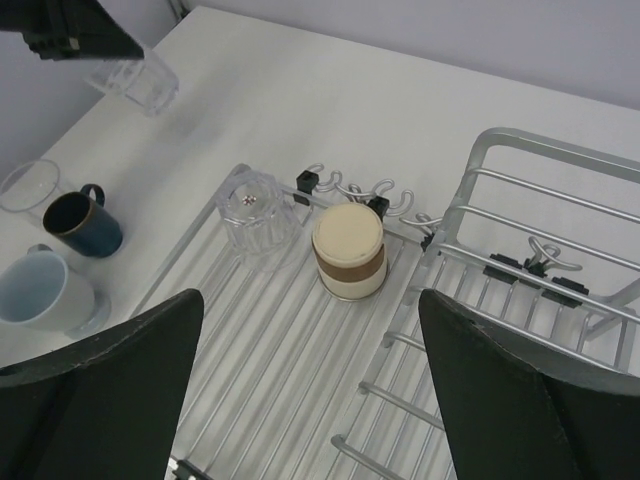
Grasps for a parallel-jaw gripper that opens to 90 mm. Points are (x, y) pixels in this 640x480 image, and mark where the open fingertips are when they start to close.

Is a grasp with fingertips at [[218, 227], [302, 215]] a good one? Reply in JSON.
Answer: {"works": true}

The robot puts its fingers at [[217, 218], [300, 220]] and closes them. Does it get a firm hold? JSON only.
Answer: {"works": true}

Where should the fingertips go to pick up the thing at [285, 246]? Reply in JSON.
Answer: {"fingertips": [[217, 233], [294, 196]]}

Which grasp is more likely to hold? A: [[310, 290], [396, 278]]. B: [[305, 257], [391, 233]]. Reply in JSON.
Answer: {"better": "B", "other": "slips"}

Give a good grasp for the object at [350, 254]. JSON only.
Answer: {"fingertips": [[305, 254], [393, 240]]}

